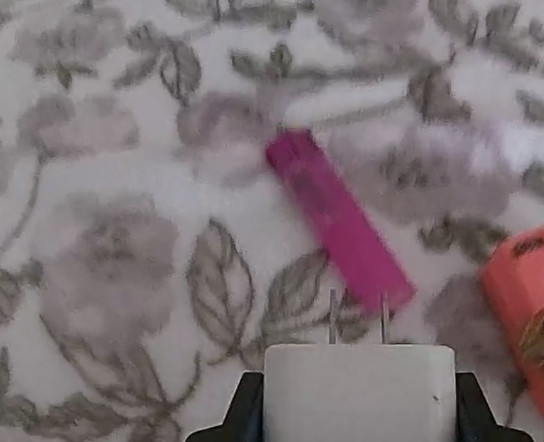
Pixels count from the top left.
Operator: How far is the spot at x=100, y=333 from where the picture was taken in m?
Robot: 0.184m
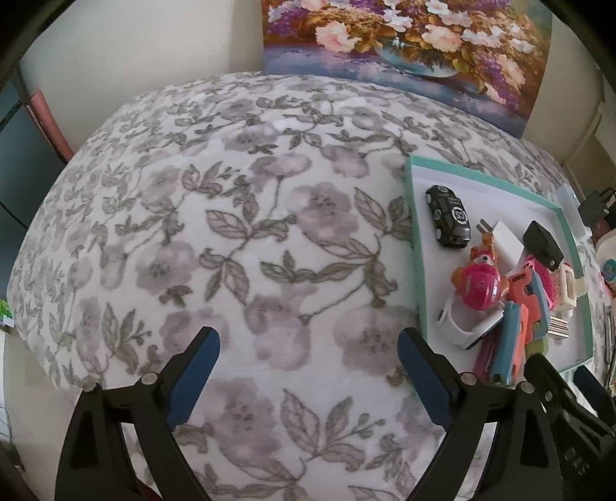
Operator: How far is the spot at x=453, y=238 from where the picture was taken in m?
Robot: 0.184m
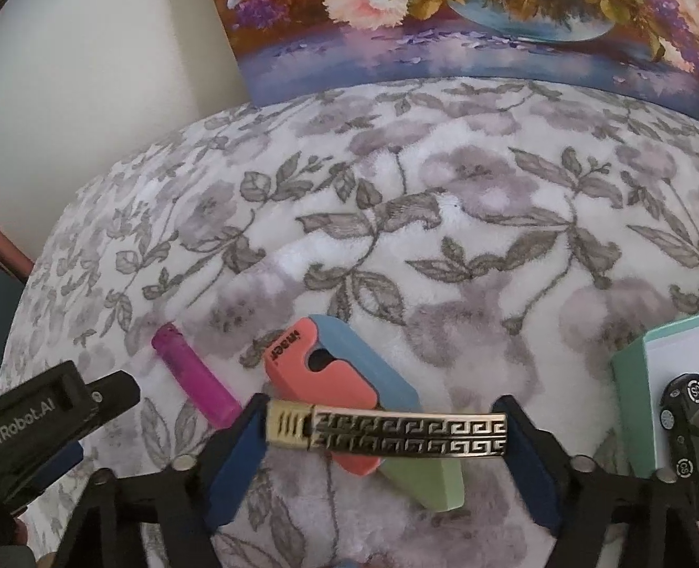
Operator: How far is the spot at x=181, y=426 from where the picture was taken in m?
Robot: 0.155m
